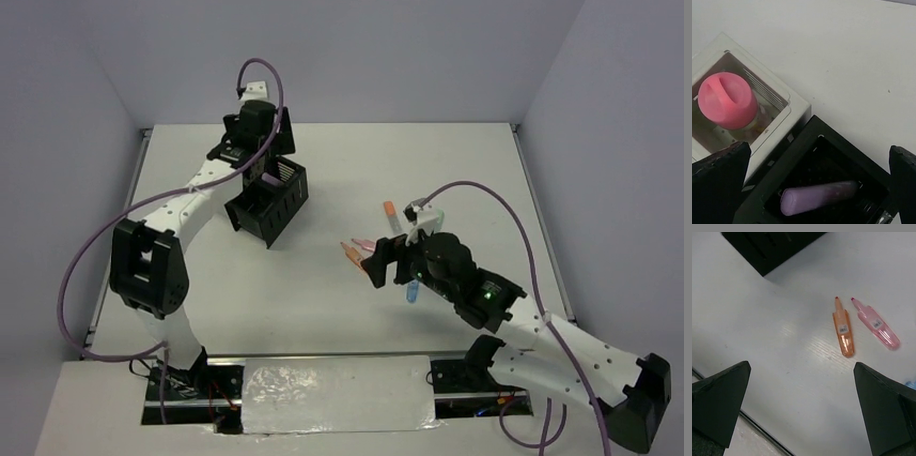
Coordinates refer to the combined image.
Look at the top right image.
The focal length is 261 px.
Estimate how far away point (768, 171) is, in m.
0.212
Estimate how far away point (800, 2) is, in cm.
39.0
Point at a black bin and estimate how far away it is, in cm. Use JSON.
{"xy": [795, 158], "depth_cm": 21.5}
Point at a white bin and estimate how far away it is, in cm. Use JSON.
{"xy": [765, 72], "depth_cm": 22.9}
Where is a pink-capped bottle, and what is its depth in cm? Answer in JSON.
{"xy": [727, 99], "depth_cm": 19.3}
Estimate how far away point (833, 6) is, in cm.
39.3
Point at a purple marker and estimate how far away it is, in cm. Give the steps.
Position in the image: (818, 197)
Opposite edges: (819, 184), (821, 207)
Size in pixels = √((821 - 819)² + (207 - 184)²) = 23 px
Actual size ≈ 2.3 cm
Distance from the camera = focal length · actual size / size in pixels = 261 · 2.3 / 23 = 26.1 cm
